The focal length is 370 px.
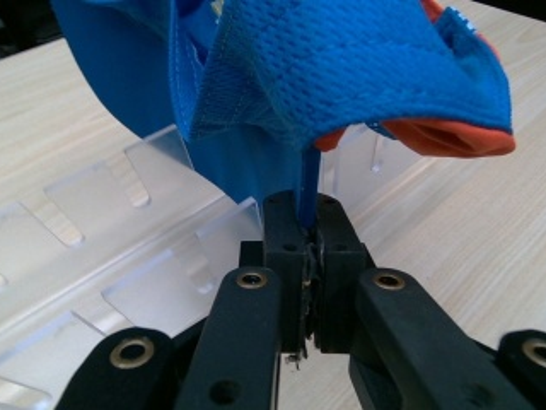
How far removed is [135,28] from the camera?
14.9cm

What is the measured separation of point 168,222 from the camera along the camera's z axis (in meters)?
0.222

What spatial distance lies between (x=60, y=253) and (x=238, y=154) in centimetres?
10.5

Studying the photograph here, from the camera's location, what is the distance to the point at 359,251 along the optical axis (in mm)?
80

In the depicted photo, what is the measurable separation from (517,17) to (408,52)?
44.0cm

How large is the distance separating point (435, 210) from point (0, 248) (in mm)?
232

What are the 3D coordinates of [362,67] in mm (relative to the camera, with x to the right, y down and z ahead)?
(15, -23, 62)

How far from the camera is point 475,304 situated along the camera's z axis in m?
0.189

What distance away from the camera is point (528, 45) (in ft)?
1.165

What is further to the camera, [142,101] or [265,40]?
[142,101]

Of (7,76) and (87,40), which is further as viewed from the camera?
(7,76)

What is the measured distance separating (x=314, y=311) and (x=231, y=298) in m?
0.027

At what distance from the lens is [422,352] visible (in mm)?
55

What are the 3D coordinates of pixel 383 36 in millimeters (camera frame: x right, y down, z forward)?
(19, -29, 63)

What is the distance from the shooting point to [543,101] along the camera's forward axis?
0.296 meters

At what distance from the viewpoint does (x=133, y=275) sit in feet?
0.427

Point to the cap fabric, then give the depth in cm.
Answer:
(307,188), 9.0 cm

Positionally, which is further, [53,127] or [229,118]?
[53,127]
